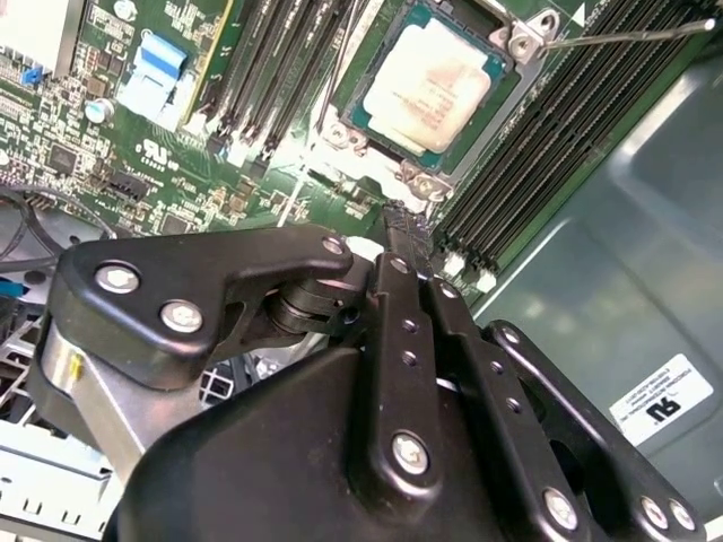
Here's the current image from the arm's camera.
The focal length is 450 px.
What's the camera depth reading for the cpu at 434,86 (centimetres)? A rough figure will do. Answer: 19 cm.
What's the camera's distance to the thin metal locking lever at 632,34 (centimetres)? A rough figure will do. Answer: 14 cm.
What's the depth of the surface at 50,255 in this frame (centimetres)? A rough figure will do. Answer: 23 cm.
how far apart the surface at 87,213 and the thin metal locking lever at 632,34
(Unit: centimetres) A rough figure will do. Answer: 24 cm.
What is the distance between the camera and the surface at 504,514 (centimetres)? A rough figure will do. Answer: 7 cm.
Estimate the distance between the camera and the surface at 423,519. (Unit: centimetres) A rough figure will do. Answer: 6 cm.
